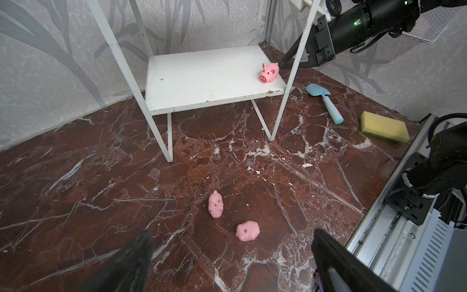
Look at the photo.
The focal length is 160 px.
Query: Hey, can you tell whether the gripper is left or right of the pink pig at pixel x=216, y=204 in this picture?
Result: right
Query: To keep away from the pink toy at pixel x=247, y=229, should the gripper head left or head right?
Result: left
